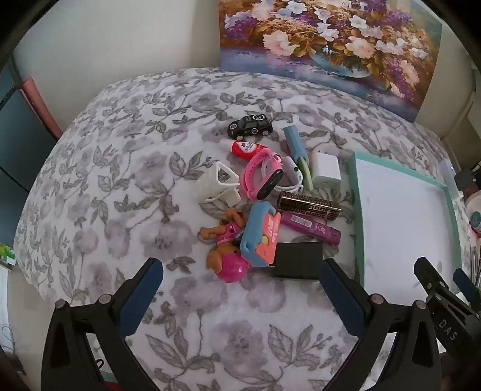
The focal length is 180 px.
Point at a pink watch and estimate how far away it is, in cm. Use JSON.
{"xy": [256, 192], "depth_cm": 21.4}
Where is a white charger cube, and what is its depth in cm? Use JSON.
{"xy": [324, 166], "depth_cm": 22.6}
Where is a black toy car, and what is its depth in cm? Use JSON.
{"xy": [254, 124], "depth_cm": 26.8}
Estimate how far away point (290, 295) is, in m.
0.18
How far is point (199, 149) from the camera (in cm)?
27.7
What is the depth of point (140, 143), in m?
0.29
